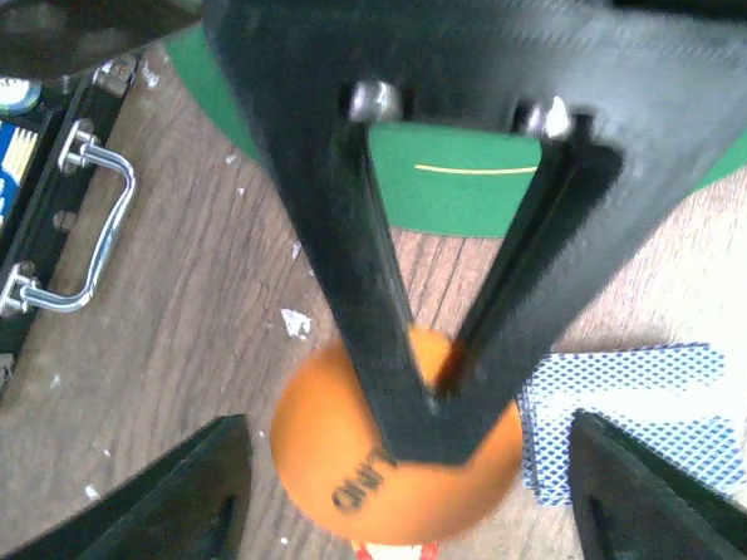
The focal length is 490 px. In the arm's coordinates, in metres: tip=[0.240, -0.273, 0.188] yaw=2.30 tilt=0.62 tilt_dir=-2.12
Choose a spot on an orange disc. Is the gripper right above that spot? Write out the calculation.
Orange disc: at (335, 471)
Spot straight below the gripper: (409, 442)
Gap right in the picture ≈ -0.014 m
Gap up in the picture ≈ -0.005 m
Picture right, in the arm's axes = (cos(yaw), sin(yaw)) = (cos(2.30), sin(2.30)) = (-0.666, 0.746)
Picture up, in the arm's axes = (-sin(yaw), cos(yaw)) = (-0.746, -0.666)
Move = gap right × picture right + gap up × picture up = -0.014 × (-0.666, 0.746) + (-0.005) × (-0.746, -0.666) = (0.013, -0.007) m
New position = tip + move = (0.240, -0.273) + (0.013, -0.007) = (0.253, -0.280) m
Distance to move = √(0.013² + (-0.007)²) = 0.015 m
Lined up (within 0.02 m)? 0.015 < 0.02, so yes
